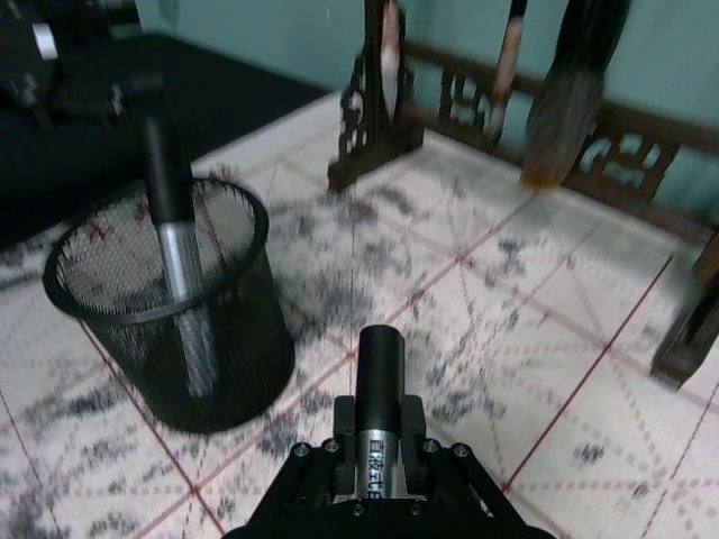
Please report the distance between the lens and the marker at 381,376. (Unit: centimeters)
16.6cm.
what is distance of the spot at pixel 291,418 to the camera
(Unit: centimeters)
22.5cm.
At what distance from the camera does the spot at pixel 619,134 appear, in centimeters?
22.5cm.
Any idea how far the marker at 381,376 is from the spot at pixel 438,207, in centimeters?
19.9cm.
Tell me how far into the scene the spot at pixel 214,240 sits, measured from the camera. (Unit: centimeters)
23.2cm.
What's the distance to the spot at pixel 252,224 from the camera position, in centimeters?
20.6cm.
